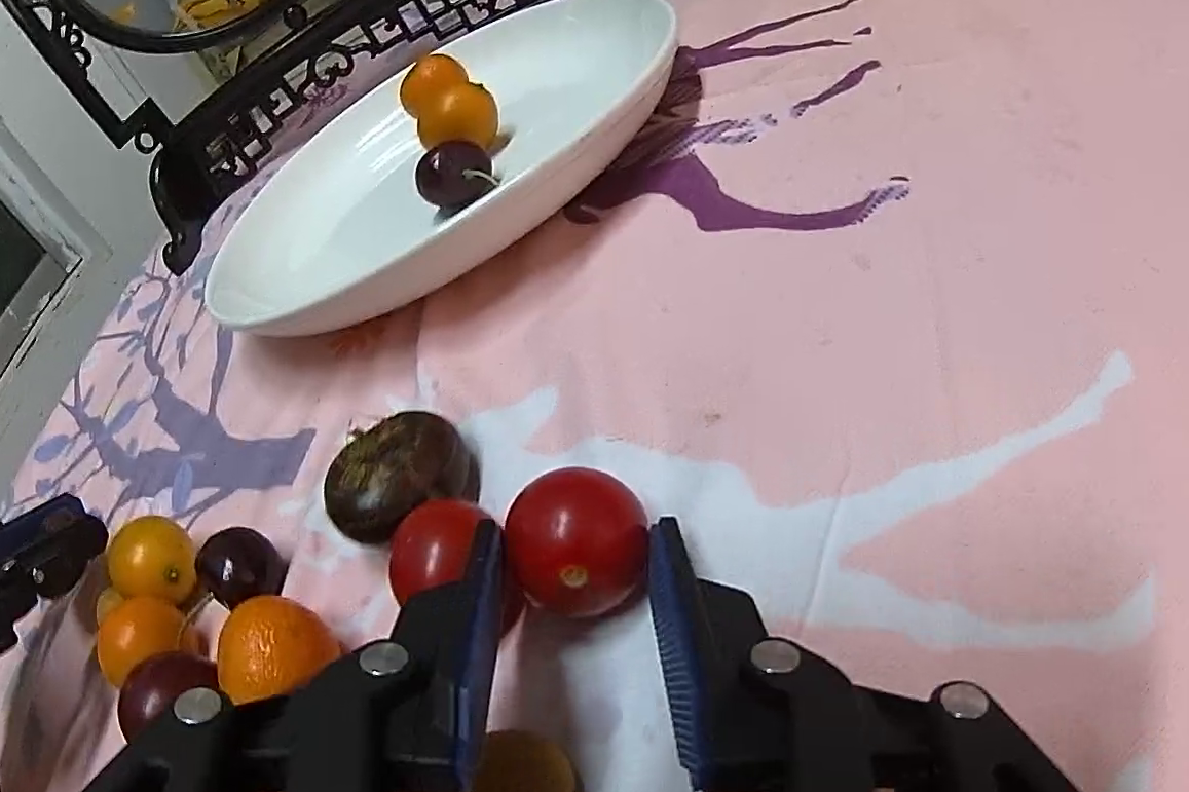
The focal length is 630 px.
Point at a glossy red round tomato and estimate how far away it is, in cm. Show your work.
Pixel: (576, 541)
Edge pixels: (568, 617), (582, 468)
Apparent span = sqrt((582 - 568)**2 + (617 - 468)**2) = 150 px
Real span ~ 2.9 cm
Distance from the camera = focal length * real span / apparent span = 630 * 2.9 / 150 = 12.2 cm
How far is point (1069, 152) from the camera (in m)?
0.14
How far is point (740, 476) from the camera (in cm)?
13.5
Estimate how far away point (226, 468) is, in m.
0.23
